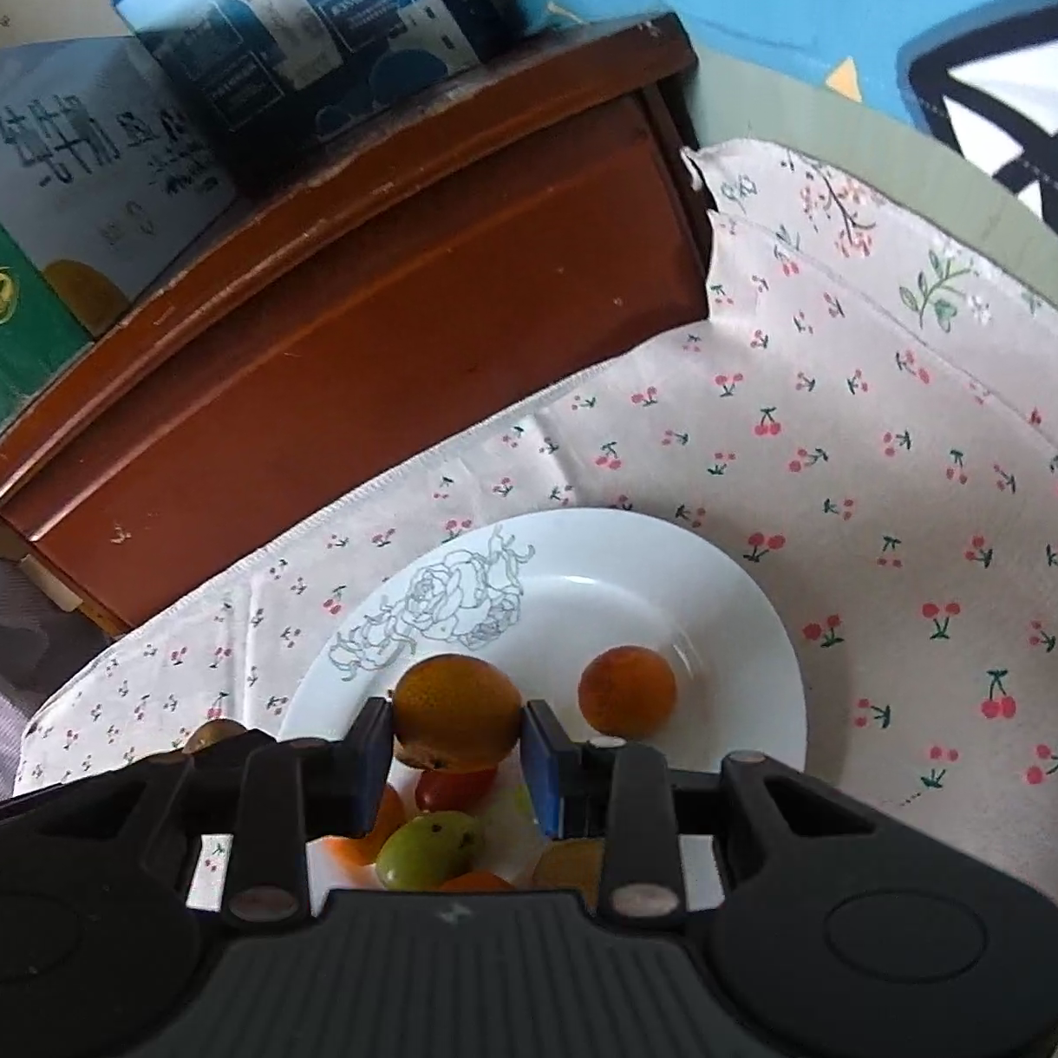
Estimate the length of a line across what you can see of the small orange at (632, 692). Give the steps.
Physical size ≈ 3.1 cm
Endpoints: (577, 692), (677, 692)
Size in pixels = 677 − 577 = 100 px
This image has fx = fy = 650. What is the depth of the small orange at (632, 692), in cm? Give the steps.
Distance = focal length × physical size / size in pixels = 650 × 3.1 / 100 = 20.1 cm
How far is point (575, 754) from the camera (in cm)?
10.1
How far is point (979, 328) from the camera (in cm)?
13.6
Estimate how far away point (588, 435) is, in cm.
30.6
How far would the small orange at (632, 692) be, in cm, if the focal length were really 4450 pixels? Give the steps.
Distance = focal length × physical size / size in pixels = 4450 × 3.1 / 100 = 137.9 cm
